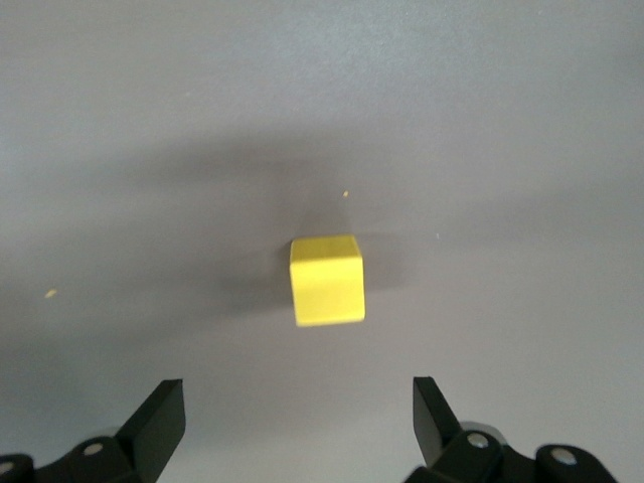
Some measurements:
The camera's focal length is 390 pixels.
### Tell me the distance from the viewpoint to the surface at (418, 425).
14.2 cm

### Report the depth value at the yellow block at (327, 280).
26.3 cm

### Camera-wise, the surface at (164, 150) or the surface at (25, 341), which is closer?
The surface at (164, 150)

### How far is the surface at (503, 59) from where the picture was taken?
26.3 cm

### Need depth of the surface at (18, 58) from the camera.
25.1 cm

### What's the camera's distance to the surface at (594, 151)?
28.8 cm

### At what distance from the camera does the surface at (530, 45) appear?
26.1 cm

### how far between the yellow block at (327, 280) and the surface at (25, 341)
26.7 cm

